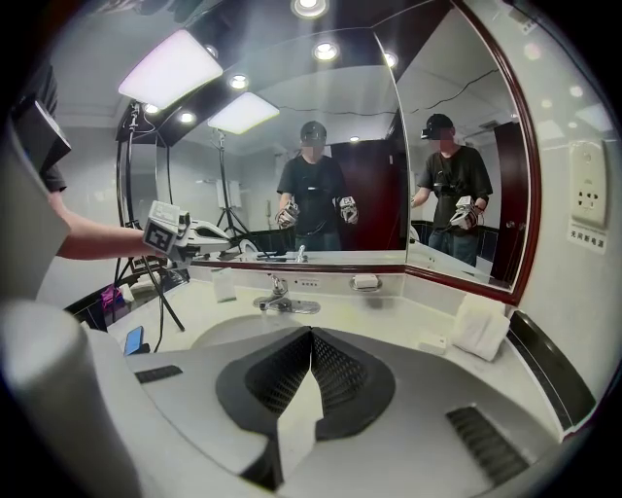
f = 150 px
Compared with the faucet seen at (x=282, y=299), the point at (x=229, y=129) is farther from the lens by 11.5 inches.
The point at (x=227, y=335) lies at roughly 16.8 inches from the camera.
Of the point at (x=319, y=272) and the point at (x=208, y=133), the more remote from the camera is the point at (x=208, y=133).
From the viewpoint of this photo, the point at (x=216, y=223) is 62.5 inches away.
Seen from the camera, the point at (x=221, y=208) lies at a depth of 64.6 inches.
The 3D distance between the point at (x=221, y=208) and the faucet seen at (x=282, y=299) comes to 67.6 inches.
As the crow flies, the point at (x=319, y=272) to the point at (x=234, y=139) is 83.5 inches.
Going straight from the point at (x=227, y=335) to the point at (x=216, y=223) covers 62.8 inches.
